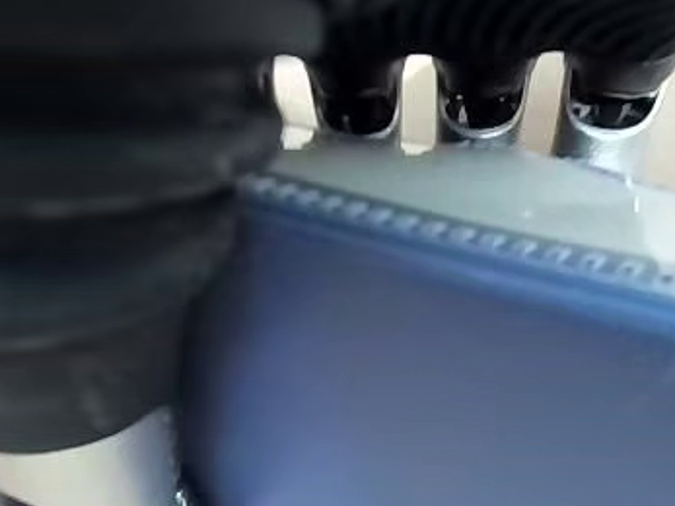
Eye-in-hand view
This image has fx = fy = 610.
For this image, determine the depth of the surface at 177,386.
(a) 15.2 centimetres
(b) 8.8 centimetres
(b)
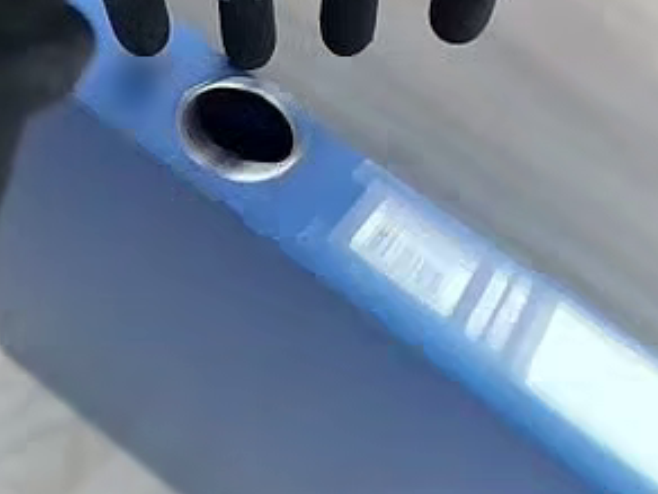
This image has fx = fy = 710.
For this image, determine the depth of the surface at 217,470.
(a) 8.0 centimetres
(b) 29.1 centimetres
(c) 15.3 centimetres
(b)
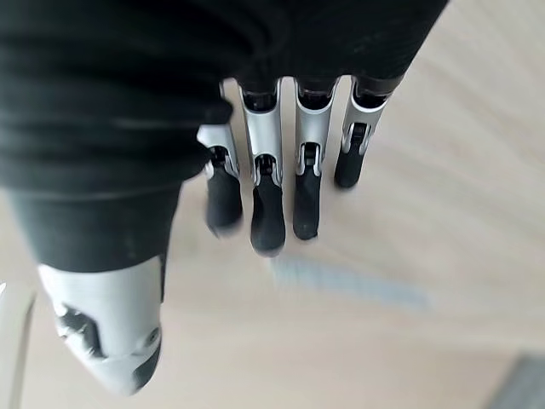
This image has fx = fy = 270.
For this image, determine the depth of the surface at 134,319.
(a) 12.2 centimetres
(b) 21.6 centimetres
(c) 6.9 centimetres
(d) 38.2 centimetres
(c)
